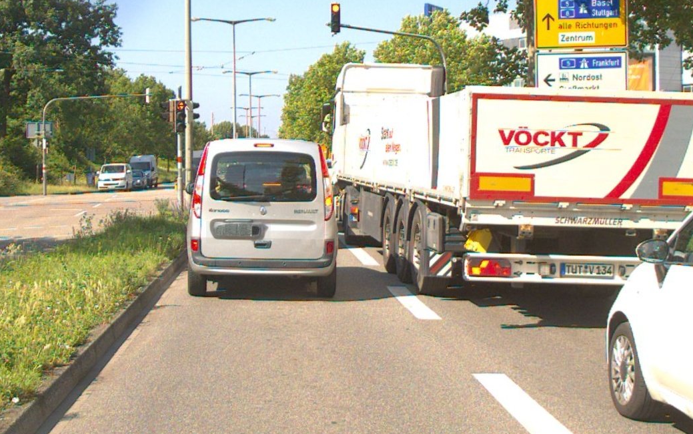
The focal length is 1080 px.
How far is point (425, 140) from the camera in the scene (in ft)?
41.9

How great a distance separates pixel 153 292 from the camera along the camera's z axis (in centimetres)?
1213

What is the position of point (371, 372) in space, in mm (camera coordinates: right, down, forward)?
(178, 1099, 8128)

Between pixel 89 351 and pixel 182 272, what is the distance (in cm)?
719

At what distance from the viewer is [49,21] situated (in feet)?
245

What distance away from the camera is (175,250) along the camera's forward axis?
16.2m

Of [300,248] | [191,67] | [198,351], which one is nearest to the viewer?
[198,351]

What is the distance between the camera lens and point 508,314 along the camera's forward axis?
37.3ft

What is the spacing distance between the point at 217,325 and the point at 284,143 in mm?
2720

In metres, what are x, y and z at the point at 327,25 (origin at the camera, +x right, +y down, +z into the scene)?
(-0.54, -5.38, 31.52)

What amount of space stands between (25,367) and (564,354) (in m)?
4.61

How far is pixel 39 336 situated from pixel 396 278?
7333mm

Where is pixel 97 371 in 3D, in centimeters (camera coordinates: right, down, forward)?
(-187, 110, 801)

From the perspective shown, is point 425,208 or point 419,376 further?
point 425,208

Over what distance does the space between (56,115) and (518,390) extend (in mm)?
70076

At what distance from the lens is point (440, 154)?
33.7 ft

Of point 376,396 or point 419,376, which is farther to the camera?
point 419,376

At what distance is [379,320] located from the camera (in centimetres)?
1090

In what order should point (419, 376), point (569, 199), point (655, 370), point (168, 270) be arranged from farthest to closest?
point (168, 270) > point (569, 199) > point (419, 376) > point (655, 370)

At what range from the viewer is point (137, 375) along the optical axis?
25.2ft

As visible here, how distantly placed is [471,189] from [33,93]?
2640 inches

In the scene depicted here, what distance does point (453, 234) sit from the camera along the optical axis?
12.0 m
